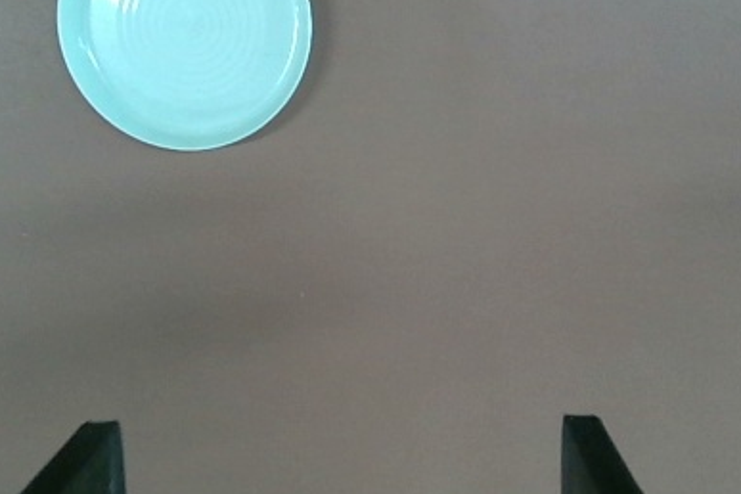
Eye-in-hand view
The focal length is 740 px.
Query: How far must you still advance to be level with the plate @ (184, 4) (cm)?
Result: 39.8 centimeters
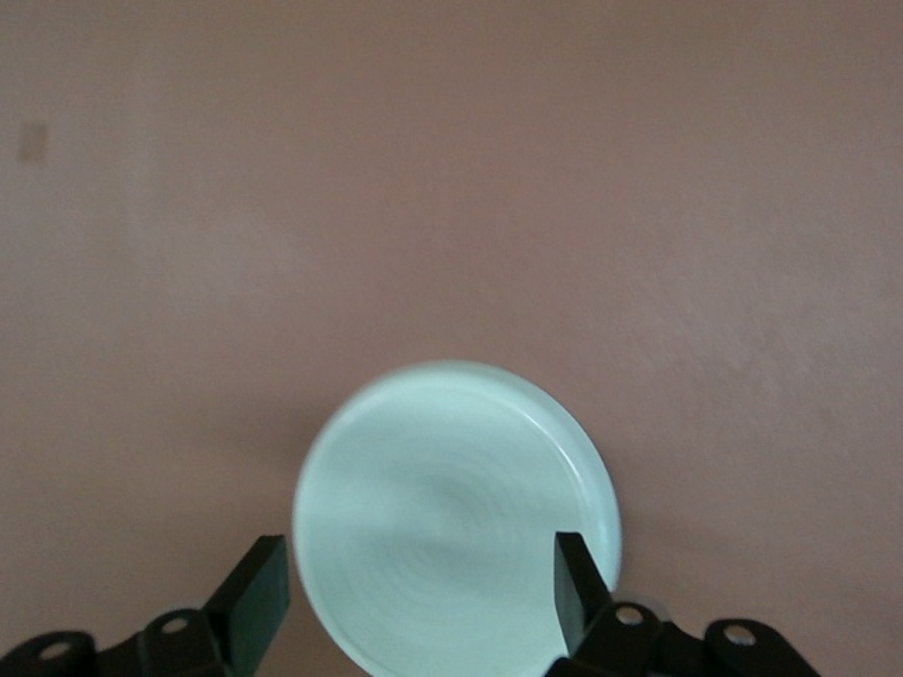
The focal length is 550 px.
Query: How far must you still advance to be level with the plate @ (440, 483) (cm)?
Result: 11.6 centimeters
